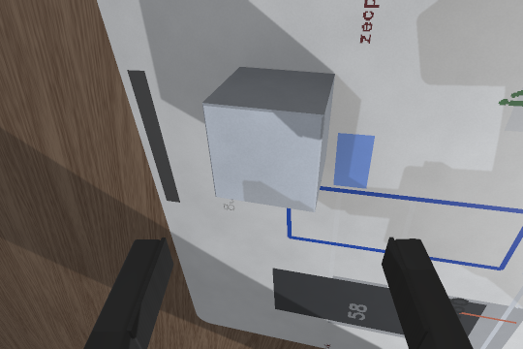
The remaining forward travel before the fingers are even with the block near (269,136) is 4.7 cm.
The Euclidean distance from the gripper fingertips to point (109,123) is 16.8 cm.
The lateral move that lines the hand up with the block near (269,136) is 0.3 cm to the left.
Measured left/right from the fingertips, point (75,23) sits 11.3 cm to the left.
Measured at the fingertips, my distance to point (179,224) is 17.4 cm.
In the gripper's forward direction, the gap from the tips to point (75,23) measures 12.5 cm.
